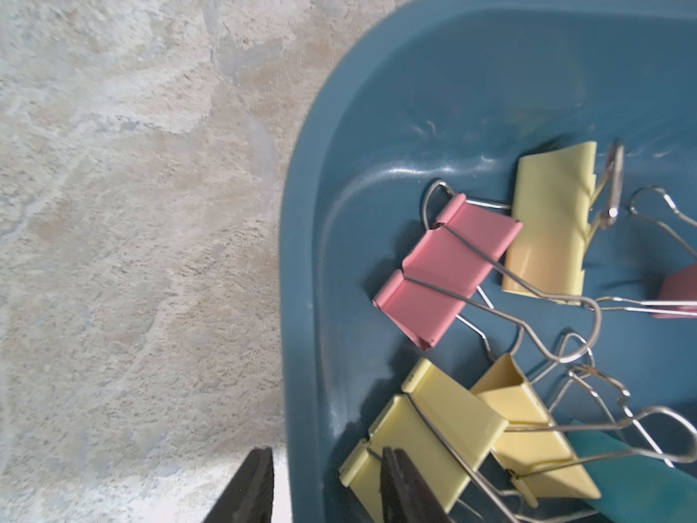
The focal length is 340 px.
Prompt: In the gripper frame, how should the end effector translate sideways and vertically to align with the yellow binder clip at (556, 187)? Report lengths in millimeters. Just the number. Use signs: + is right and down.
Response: [+75, -58]

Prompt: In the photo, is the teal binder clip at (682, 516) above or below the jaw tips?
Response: below

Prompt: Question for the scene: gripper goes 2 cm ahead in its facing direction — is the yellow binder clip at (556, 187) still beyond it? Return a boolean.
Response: true

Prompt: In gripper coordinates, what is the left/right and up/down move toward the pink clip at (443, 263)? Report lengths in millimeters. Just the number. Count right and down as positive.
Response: [+37, -35]

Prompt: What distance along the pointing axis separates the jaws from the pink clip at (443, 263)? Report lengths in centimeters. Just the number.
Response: 4

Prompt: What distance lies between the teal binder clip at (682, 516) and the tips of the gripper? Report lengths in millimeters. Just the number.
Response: 107

